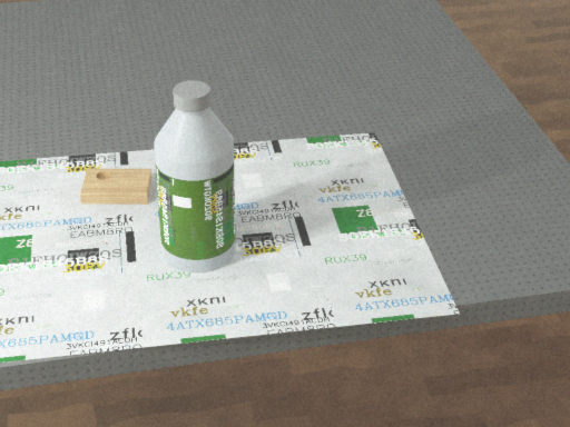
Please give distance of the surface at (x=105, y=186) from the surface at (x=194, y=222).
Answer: About 157 mm
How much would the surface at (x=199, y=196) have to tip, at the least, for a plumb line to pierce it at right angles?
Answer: About 90 degrees
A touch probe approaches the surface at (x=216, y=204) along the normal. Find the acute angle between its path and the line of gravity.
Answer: About 90 degrees
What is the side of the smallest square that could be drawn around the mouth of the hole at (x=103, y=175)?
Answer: About 15 mm
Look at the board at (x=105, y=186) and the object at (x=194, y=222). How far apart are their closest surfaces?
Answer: About 55 mm
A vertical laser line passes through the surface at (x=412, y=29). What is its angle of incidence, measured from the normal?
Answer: About 0 degrees
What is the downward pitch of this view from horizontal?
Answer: About 36 degrees
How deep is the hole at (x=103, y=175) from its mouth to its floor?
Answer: About 5 mm
